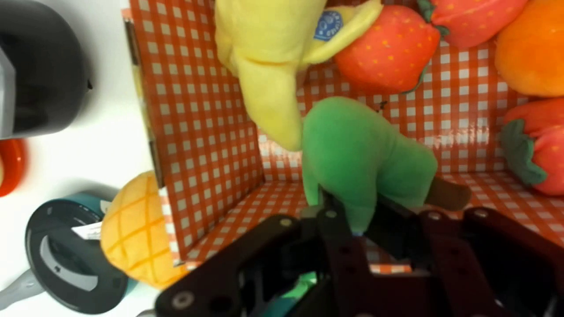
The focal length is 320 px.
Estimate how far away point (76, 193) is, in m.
0.301
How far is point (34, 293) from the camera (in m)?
0.327
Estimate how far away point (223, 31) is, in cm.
17.6
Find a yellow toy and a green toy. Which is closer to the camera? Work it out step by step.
Yellow toy: at (134, 242), depth ≈ 20.4 cm
Green toy: at (363, 161), depth ≈ 14.4 cm
Compare the depths: 14.4 < 20.4
Answer: green toy
